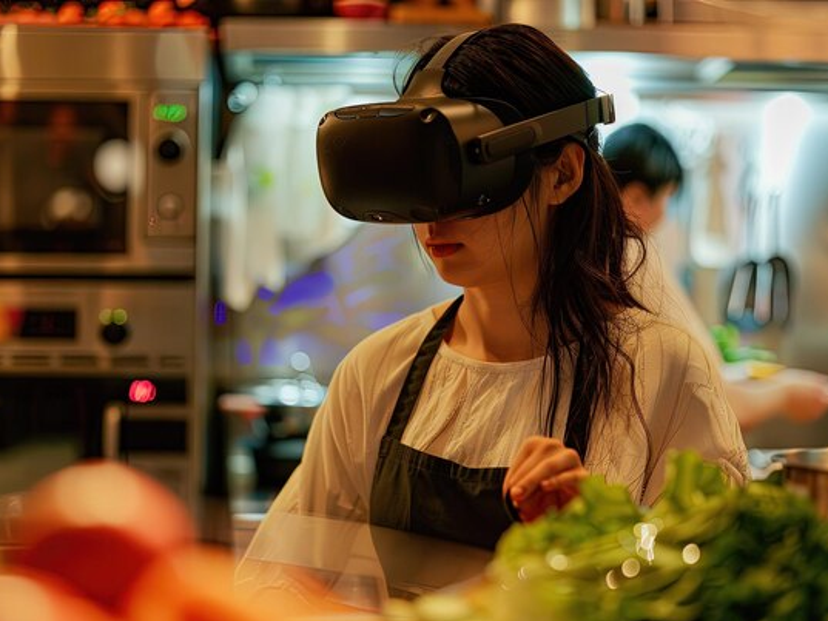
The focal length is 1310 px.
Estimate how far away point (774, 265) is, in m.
3.627
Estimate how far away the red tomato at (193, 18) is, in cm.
304.9
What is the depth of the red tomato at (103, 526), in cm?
50.8
